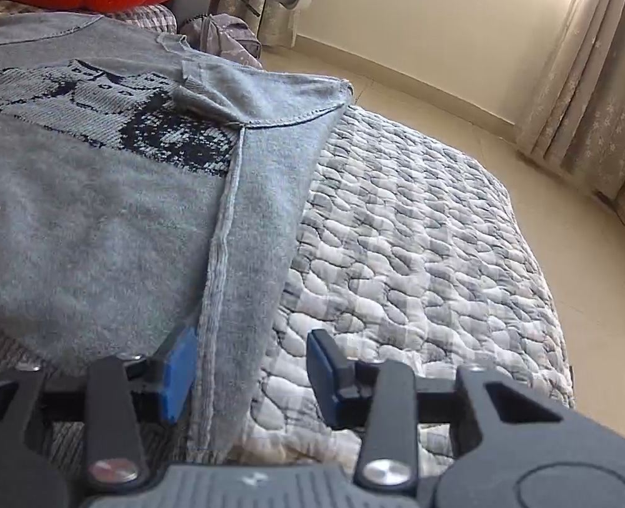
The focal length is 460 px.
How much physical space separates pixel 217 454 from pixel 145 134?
9.51 inches

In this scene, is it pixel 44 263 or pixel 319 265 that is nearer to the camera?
pixel 44 263

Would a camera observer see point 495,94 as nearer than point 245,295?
No

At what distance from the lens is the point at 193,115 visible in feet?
1.175

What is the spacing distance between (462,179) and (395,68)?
2.045m

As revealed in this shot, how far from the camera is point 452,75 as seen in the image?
87.90 inches

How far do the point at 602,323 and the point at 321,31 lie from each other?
1.930m

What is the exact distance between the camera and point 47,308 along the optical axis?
171mm

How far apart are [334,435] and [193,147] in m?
0.226

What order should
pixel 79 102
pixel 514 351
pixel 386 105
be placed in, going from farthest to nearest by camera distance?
pixel 386 105 > pixel 79 102 > pixel 514 351

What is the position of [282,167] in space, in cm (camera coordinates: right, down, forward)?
(-2.1, -6.2, 33.1)

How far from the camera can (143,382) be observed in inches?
3.40

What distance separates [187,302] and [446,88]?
7.794ft

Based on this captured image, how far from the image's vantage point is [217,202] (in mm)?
277

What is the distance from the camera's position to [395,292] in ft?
0.929

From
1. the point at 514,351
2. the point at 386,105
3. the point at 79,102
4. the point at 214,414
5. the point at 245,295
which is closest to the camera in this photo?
the point at 214,414

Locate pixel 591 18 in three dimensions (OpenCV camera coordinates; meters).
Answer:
(1.328, -1.030, 1.648)

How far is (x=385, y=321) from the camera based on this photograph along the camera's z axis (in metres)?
0.257

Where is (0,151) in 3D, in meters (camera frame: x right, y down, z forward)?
(-0.202, -0.065, 0.249)

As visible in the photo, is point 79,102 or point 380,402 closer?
point 380,402

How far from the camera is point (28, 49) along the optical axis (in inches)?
15.89

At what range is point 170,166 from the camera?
0.291 m

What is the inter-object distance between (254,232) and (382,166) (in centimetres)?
20.3
